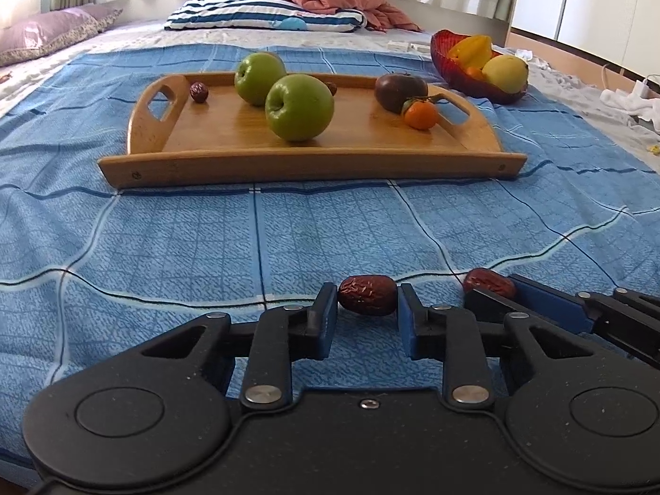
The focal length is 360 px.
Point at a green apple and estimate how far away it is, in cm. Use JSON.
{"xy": [298, 103], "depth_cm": 27.8}
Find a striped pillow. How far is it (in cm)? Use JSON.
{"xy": [264, 11], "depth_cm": 102.9}
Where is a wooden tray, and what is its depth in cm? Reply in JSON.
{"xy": [222, 139], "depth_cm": 29.6}
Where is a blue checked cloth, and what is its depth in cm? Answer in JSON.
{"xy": [95, 270], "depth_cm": 14.8}
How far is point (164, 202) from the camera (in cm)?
21.7
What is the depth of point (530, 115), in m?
0.563
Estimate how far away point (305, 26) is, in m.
1.057
